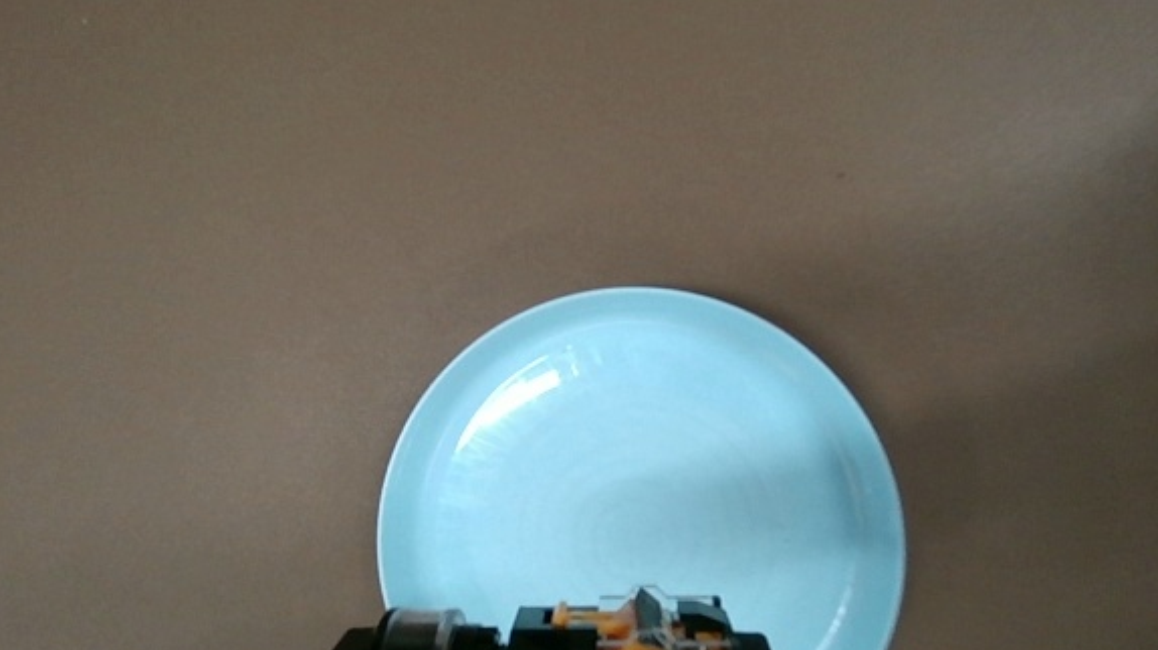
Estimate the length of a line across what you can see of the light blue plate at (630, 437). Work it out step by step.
Actual size ≈ 17.7 cm
Edge pixels: (412, 415), (902, 544)
Apparent size = √((902 − 412)² + (544 − 415)²) = 507 px
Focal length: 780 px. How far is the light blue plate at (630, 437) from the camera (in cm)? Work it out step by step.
Distance from the camera = focal length × actual size / apparent size = 780 × 17.7 / 507 = 27.2 cm
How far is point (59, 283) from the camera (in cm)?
30.9
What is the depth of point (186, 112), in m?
0.300
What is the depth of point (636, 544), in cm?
28.6
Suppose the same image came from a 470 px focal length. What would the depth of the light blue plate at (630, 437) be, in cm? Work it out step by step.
Distance from the camera = focal length × actual size / apparent size = 470 × 17.7 / 507 = 16.4 cm
